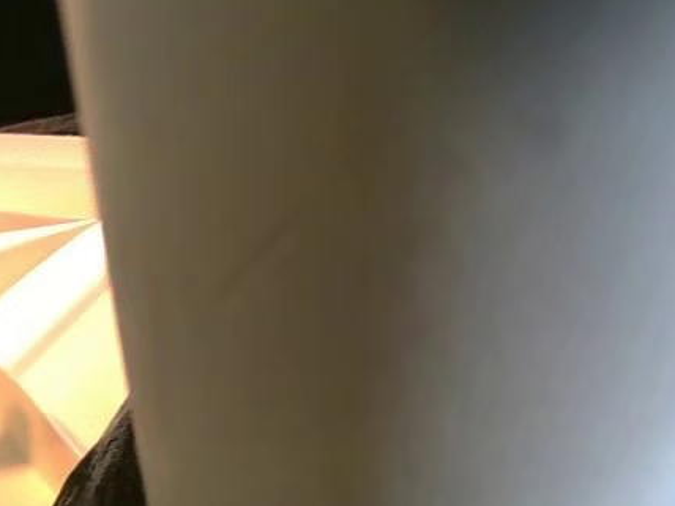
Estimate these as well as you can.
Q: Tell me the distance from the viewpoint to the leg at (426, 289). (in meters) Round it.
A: 0.05 meters
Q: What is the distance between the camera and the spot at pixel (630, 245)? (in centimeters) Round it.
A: 5 centimeters
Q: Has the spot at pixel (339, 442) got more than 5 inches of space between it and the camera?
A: no
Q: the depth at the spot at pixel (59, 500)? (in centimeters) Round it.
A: 7 centimeters
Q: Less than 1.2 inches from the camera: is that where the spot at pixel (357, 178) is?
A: no
